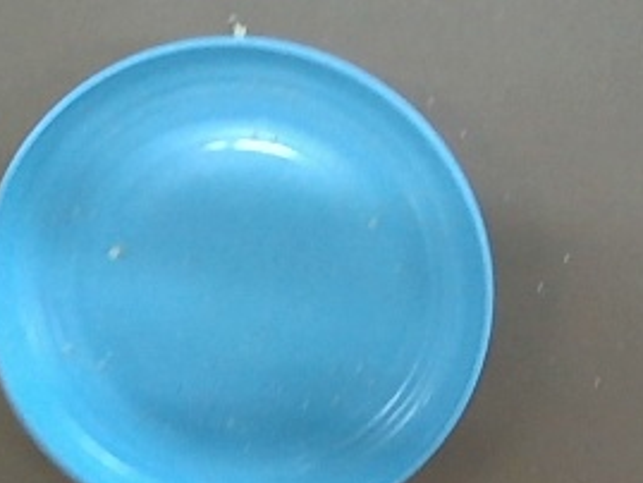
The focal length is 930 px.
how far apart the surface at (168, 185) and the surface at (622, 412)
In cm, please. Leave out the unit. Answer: 21.4
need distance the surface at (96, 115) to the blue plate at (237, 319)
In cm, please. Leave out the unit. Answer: 9.8
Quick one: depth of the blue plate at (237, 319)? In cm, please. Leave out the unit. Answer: 37.8
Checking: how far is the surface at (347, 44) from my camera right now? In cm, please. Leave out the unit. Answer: 36.7
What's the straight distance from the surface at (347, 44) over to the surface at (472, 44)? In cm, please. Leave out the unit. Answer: 4.9
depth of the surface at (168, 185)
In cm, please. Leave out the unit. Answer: 36.7
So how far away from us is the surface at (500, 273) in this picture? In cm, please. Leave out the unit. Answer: 38.5
